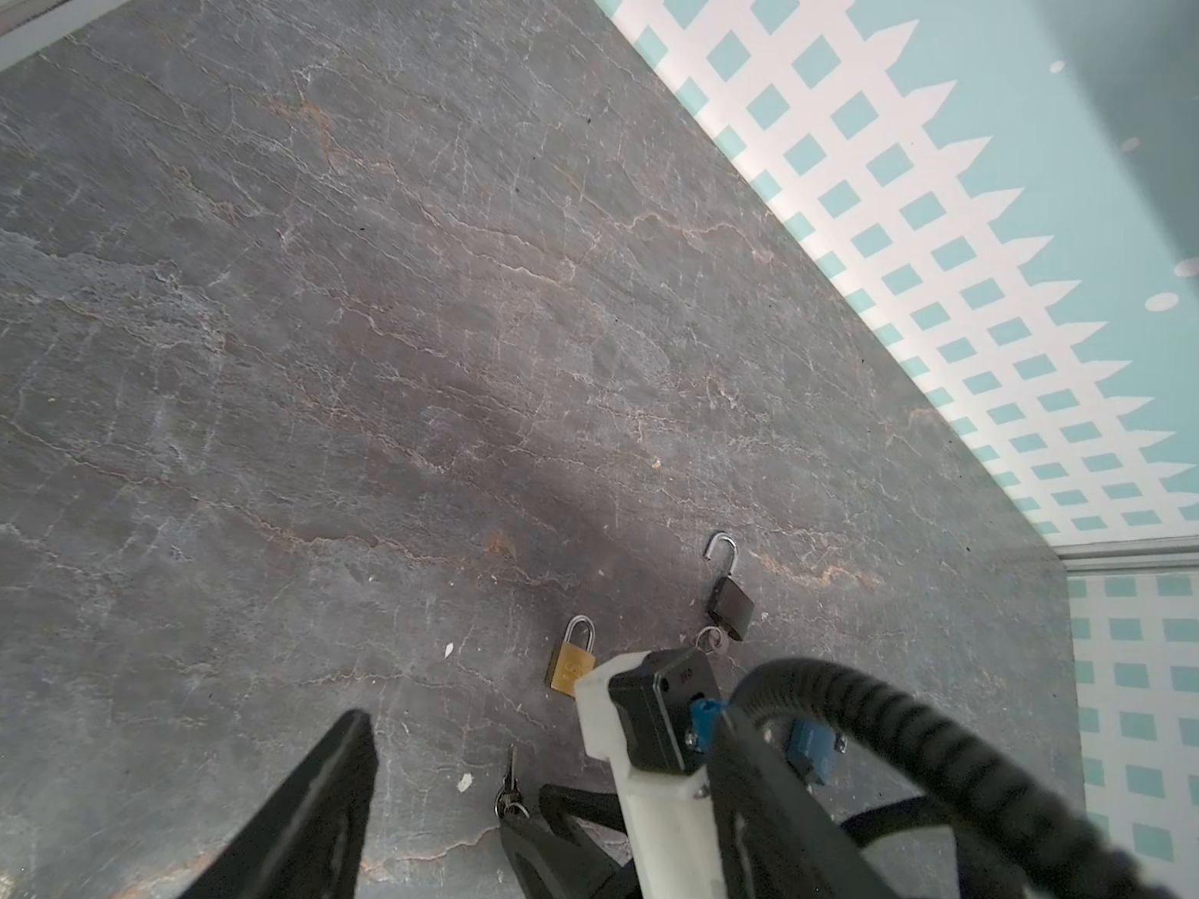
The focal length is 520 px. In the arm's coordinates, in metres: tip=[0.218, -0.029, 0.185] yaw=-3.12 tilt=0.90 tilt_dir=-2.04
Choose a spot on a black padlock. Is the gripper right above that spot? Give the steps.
Black padlock: at (731, 599)
Where the gripper would land: (336, 666)
Error right in the picture ≈ 0.263 m
Error up in the picture ≈ 0.030 m
Picture right, in the arm's axes = (cos(yaw), sin(yaw)) = (cos(-3.12), sin(-3.12)) = (-1.000, -0.022)
Picture up, in the arm's axes = (-sin(yaw), cos(yaw)) = (0.022, -1.000)
Move = error right × picture right + error up × picture up = 0.263 × (-1.000, -0.022) + 0.030 × (0.022, -1.000) = (-0.262, -0.036) m
Target = tip + move = (0.218, -0.029) + (-0.262, -0.036) = (-0.044, -0.065) m
Distance to move = √((-0.262)² + (-0.036)²) = 0.264 m
Lined up (within 0.02 m)? 0.264 ≥ 0.02, so no
